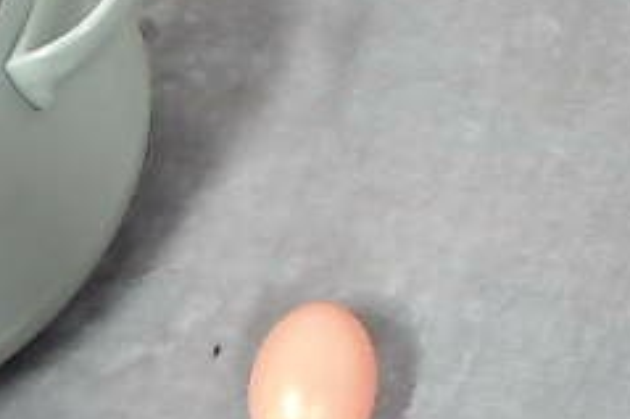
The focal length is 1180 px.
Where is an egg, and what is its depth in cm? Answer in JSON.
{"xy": [317, 364], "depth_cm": 38.6}
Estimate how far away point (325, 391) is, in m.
0.383
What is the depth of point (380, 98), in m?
0.471
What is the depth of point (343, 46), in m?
0.490
